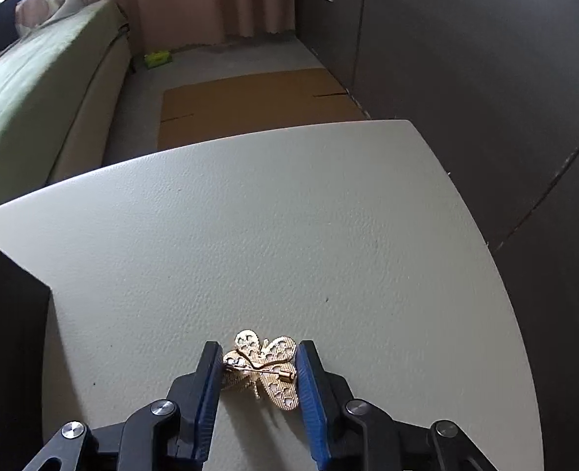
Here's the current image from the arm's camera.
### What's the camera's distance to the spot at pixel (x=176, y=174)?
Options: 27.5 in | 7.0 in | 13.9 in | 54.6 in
7.0 in

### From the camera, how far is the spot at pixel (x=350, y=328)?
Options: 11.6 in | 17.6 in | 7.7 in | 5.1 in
5.1 in

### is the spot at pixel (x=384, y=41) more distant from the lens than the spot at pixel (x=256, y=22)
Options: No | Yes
No

